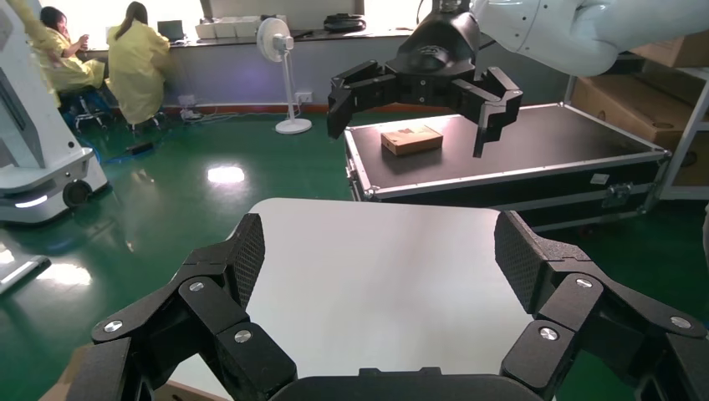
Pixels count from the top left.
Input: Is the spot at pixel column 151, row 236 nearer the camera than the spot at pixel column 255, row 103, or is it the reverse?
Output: The spot at pixel column 151, row 236.
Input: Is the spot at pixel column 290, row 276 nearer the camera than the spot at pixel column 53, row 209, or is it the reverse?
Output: The spot at pixel column 290, row 276.
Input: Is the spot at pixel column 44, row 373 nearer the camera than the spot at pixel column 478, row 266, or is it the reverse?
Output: The spot at pixel column 478, row 266.
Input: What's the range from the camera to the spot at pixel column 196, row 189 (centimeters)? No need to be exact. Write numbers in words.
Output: Two hundred fifty-one centimetres.
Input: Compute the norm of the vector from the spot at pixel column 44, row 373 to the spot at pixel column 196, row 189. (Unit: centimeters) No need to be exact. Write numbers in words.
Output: One hundred thirty-six centimetres.
